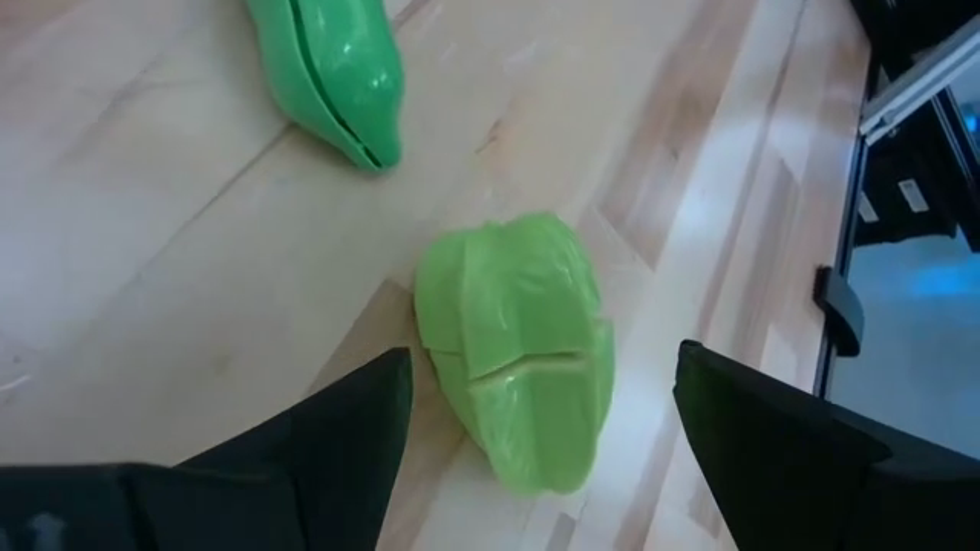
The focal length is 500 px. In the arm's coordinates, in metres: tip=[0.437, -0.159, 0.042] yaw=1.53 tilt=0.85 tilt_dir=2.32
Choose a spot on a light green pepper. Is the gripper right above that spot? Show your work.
Light green pepper: at (521, 368)
Where the gripper would land: (526, 367)
Error right in the picture ≈ -0.001 m
Error up in the picture ≈ 0.000 m
Picture right, in the arm's axes = (cos(yaw), sin(yaw)) = (cos(1.53), sin(1.53)) = (0.041, 0.999)
Picture up, in the arm's axes = (-sin(yaw), cos(yaw)) = (-0.999, 0.041)
Move = error right × picture right + error up × picture up = -0.001 × (0.041, 0.999) + 0.000 × (-0.999, 0.041) = (0.000, -0.001) m
New position = tip + move = (0.437, -0.159) + (0.000, -0.001) = (0.437, -0.160) m
Length of the move = √(0.000² + (-0.001)²) = 0.001 m
Lined up (within 0.02 m)? 0.001 < 0.02, so yes
